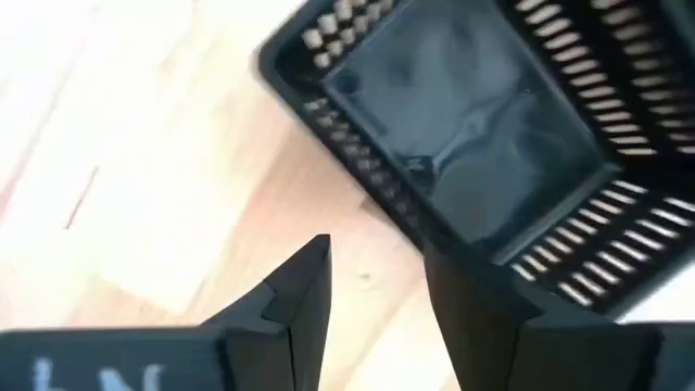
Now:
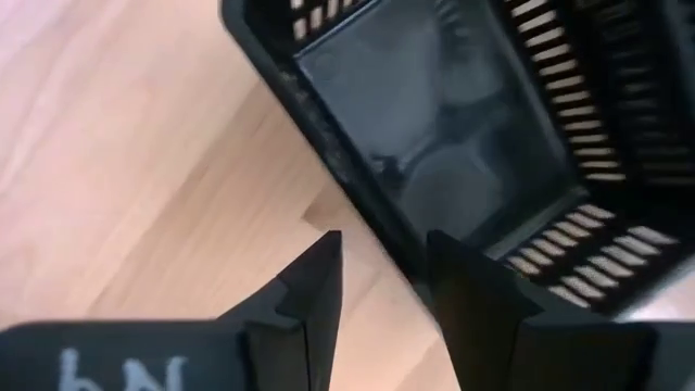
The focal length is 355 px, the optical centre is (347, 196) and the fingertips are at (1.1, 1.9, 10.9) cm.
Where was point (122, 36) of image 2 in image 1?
[203, 72]
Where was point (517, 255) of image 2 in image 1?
[551, 236]
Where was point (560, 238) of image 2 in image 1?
[594, 215]
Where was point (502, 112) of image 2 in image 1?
[525, 101]
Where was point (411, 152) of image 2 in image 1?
[444, 148]
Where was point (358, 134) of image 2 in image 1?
[393, 137]
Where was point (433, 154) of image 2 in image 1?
[464, 148]
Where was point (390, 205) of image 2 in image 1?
[422, 201]
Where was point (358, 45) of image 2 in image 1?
[380, 61]
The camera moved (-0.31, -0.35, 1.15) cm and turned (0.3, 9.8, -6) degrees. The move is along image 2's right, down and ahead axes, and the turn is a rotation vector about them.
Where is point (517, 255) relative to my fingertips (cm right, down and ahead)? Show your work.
In image 1: (551, 236)
Lens distortion: too large to triangulate
Depth by eye ≈ 16.5 cm
Right of the camera = (x - centre x) · depth / focal length = (517 - 347) · 16.5 / 355 = 7.9 cm
Down from the camera = (y - centre y) · depth / focal length = (255 - 196) · 16.5 / 355 = 2.7 cm
Offset = (right, down, depth) - fingertips = (7.9, 2.7, 16.5) - (1.1, 1.9, 10.9) = (6.8, 0.8, 5.6) cm
Would closing now pinch that exact spot? no
